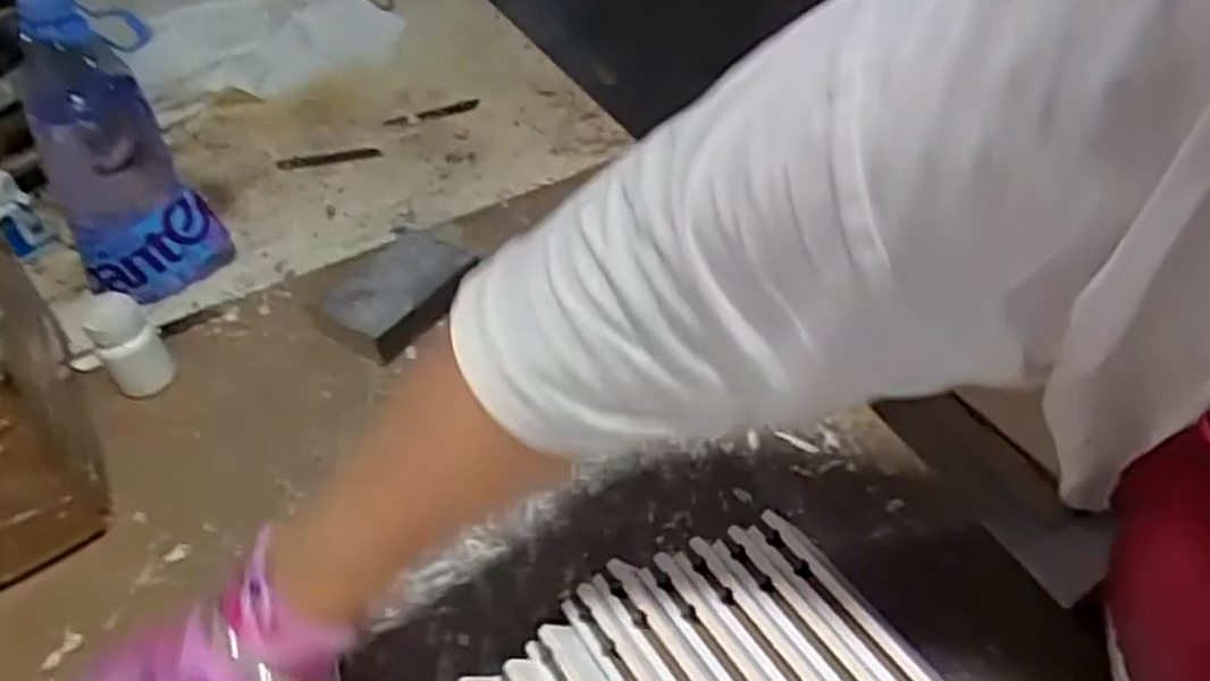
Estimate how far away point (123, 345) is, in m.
0.556
